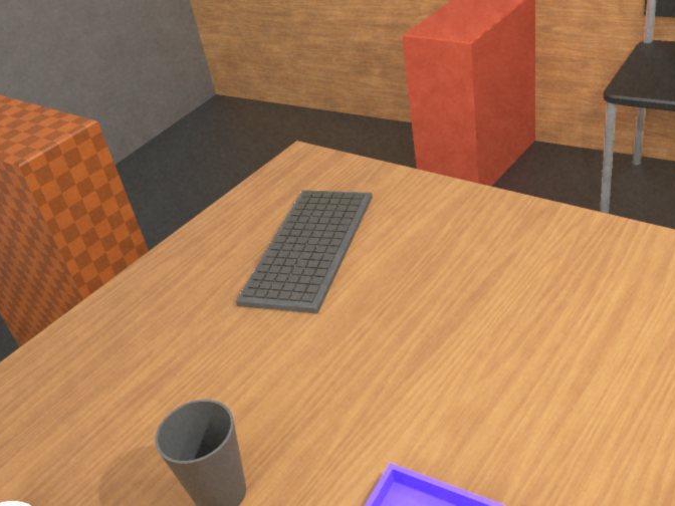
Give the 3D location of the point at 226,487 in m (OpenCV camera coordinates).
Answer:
(-0.120, 0.253, 0.800)

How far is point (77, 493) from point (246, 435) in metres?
0.21

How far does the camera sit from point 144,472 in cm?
89.4

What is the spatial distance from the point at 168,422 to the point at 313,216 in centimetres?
52.6

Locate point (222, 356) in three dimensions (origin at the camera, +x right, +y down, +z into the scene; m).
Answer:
(-0.160, 0.145, 1.034)

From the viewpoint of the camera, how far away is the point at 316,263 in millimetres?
1142

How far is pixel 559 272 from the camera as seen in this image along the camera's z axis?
106.2 cm

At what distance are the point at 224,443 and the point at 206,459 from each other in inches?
0.94

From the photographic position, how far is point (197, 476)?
0.77 m

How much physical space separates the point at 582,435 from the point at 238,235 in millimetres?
662

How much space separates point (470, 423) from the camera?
2.872 feet

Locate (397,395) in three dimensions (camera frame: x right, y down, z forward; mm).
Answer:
(75, 177, 928)

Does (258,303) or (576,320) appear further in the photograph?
(258,303)

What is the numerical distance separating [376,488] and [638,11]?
215.9 centimetres

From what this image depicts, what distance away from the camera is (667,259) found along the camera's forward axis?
41.24 inches

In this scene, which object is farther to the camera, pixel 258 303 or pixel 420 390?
pixel 258 303

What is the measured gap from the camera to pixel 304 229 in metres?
1.22

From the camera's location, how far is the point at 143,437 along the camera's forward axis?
0.94m

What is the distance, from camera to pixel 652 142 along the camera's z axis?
8.769 feet

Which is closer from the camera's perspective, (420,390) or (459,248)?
(420,390)

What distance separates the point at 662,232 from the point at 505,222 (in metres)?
0.23
